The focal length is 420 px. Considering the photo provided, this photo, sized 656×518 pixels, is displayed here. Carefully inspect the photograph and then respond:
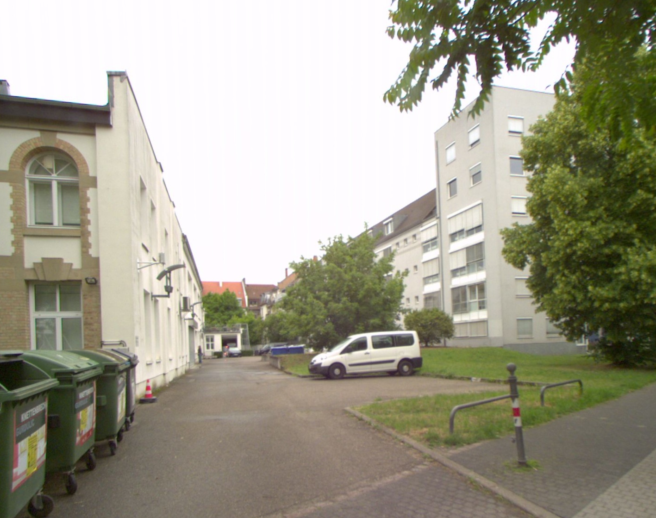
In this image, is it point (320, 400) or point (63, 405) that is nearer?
point (63, 405)

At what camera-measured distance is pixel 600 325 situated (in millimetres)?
14715

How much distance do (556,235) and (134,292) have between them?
51.2 feet

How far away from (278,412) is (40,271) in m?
7.13

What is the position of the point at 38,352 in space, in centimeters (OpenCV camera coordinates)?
(-774, 255, 1127)

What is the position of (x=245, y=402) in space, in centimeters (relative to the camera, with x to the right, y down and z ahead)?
(-219, 386, 1086)

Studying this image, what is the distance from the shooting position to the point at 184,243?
27.7 m

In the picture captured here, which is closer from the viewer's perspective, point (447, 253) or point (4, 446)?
point (4, 446)

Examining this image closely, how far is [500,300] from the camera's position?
31.0 metres

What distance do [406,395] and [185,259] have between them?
22.6m

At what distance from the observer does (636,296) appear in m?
13.8

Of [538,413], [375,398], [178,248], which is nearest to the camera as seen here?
[538,413]

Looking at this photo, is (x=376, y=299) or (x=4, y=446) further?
(x=376, y=299)

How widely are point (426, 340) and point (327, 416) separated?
25.7 m

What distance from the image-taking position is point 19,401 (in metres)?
3.63

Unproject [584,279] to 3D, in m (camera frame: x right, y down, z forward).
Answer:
(10.33, 0.87, 16.73)

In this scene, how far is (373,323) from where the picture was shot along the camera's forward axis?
23939mm

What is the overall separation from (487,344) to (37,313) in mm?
29141

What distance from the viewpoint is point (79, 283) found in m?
11.2

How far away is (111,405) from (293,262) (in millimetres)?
22506

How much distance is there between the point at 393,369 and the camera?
56.2 feet

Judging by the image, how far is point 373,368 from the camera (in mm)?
16982

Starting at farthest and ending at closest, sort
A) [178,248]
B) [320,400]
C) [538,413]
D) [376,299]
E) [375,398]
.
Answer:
[376,299] → [178,248] → [320,400] → [375,398] → [538,413]
